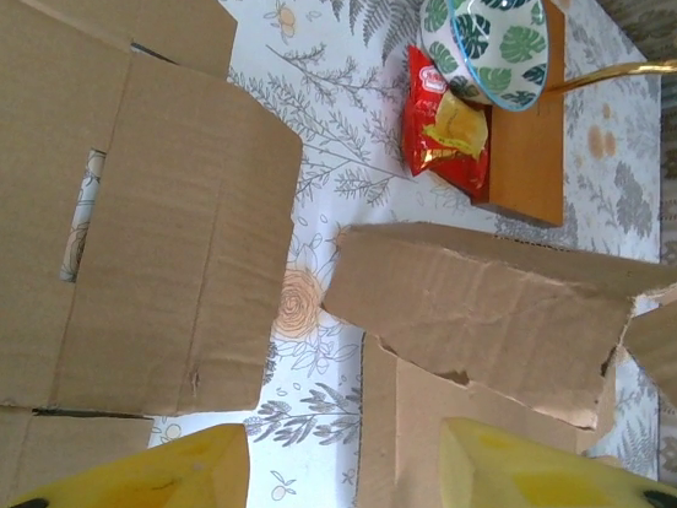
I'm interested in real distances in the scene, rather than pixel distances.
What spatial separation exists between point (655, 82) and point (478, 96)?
529mm

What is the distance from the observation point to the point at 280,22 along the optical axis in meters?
0.276

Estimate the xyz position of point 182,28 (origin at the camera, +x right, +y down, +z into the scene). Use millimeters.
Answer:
(-76, -109, 233)

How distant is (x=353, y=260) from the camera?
0.271m

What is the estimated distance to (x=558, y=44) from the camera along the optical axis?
45.9 centimetres

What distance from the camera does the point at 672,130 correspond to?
28.89 inches

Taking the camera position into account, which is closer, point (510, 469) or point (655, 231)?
point (510, 469)

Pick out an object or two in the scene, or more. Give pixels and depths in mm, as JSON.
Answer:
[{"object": "red snack packet", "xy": [449, 128], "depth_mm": 334}]

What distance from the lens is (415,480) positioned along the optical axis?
0.308 metres

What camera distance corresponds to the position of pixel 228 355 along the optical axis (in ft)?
0.751

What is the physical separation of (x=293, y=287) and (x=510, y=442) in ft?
0.658

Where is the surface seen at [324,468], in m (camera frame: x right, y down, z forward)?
(-0.008, 0.126, 0.277)

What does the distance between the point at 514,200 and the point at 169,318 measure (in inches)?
11.65

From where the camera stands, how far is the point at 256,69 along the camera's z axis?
0.866 feet

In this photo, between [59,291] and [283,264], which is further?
[283,264]

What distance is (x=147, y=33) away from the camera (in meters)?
0.221

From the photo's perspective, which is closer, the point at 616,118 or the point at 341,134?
the point at 341,134

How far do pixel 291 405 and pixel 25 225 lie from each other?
15.8cm
